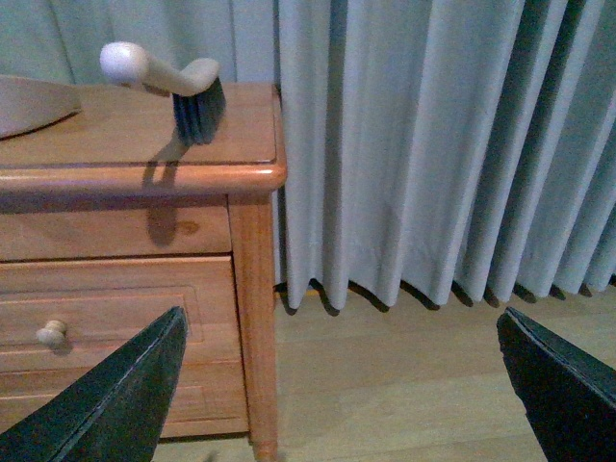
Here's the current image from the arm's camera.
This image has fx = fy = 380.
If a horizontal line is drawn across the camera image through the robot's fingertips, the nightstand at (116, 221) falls above it.
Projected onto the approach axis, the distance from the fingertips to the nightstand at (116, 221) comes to 0.237 metres.
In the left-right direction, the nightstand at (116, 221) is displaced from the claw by 0.186 metres to the left.
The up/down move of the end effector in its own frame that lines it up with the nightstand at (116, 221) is 0.097 metres down.
